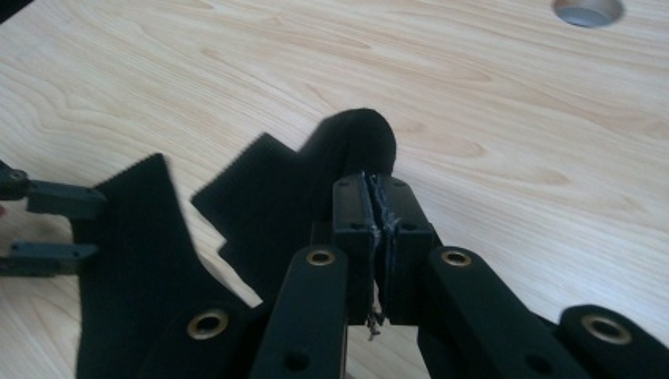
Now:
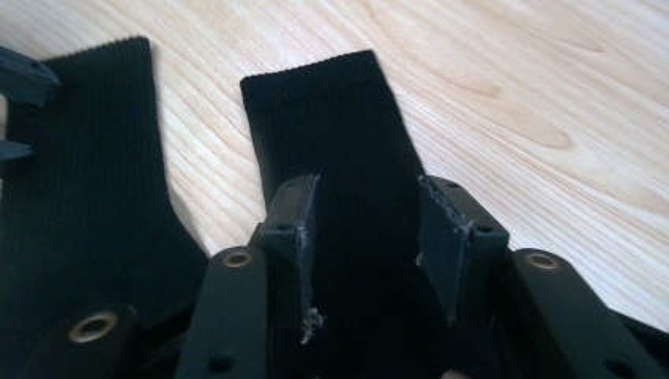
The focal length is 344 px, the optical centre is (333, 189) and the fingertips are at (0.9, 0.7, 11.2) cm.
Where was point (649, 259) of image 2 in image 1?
[557, 219]
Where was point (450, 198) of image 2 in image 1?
[390, 196]
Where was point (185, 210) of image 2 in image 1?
[215, 270]
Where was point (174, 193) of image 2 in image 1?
[204, 259]
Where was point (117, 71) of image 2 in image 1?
[145, 182]
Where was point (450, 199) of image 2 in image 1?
[389, 198]
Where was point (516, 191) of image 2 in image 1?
[451, 195]
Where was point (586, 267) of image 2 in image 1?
[515, 236]
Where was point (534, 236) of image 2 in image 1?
[471, 223]
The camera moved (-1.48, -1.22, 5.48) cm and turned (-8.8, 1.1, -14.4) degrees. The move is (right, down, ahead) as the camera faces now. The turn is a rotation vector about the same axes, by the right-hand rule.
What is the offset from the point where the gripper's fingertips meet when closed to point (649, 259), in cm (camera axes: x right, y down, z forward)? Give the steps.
In image 1: (557, 219)
Lens distortion: small
Without the rotation = (557, 219) rotated by (8.8, -1.1, 14.4) degrees = (537, 219)
Shift in x = 537 - 649 = -112 px
Pixels from centre = 537 - 333 = 204 px
Depth = (focal length · move right - pixels from centre · move ahead) / shift = (344 · (-1.48) - 204 · 5.48) / (-112) = (-509.12 - 1117.92) / (-112) = -1627.04 / (-112) = 14.5 cm
Right of the camera = (x - centre x) · depth / focal length = (649 - 333) · 14.5 / 344 = 13.3 cm
Down from the camera = (y - centre y) · depth / focal length = (259 - 189) · 14.5 / 344 = 3.0 cm
Offset = (right, down, depth) - fingertips = (13.3, 3.0, 14.5) - (0.9, 0.7, 11.2) = (12.4, 2.3, 3.3) cm
If I closed now, would that point be between the fingertips? no
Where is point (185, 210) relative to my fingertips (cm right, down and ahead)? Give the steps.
In image 1: (215, 270)
Lens distortion: small
Without the rotation = (215, 270) rotated by (8.8, -1.1, 14.4) degrees = (200, 185)
Shift in y = 185 - 210 = -25 px
Pixels from centre = 185 - 189 = -4 px
Depth = (focal length · move down - pixels from centre · move ahead) / shift = (344 · (-1.22) - (-4) · 5.48) / (-25) = (-419.68 - (-21.92)) / (-25) = -397.76 / (-25) = 15.9 cm
Right of the camera = (x - centre x) · depth / focal length = (185 - 333) · 15.9 / 344 = -6.8 cm
Down from the camera = (y - centre y) · depth / focal length = (210 - 189) · 15.9 / 344 = 1.0 cm
Offset = (right, down, depth) - fingertips = (-6.8, 1.0, 15.9) - (0.9, 0.7, 11.2) = (-7.7, 0.3, 4.7) cm
If I closed now, would that point be between the fingertips? no
